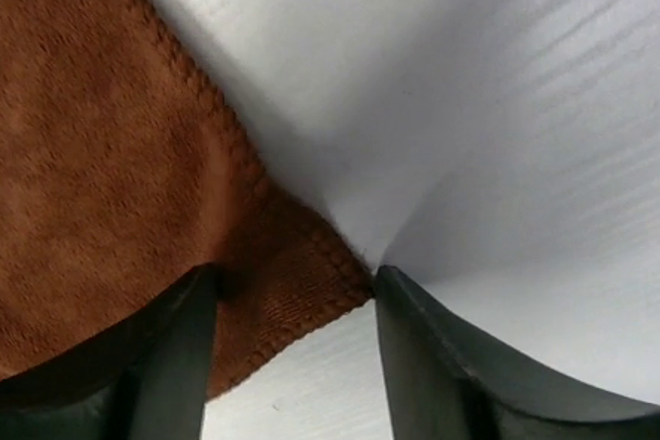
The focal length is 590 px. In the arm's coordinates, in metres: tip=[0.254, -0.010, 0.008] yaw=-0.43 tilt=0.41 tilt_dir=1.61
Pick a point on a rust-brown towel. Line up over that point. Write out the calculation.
Rust-brown towel: at (28, 159)
Where the gripper would land: (294, 280)
Offset right in the image ≈ -0.063 m
Offset up in the image ≈ 0.032 m
Image right, in the arm's axes = (cos(yaw), sin(yaw)) = (cos(-0.43), sin(-0.43)) = (0.909, -0.417)
Image up, in the arm's axes = (-sin(yaw), cos(yaw)) = (0.417, 0.909)
Move = offset right · image right + offset up · image up = -0.063 · (0.909, -0.417) + 0.032 · (0.417, 0.909) = (-0.044, 0.055) m
Target = tip + move = (0.254, -0.010) + (-0.044, 0.055) = (0.210, 0.045) m
Length of the move = √((-0.044)² + 0.055²) = 0.070 m
Lined up before moving (within 0.02 m)? 0.070 ≥ 0.02, so no
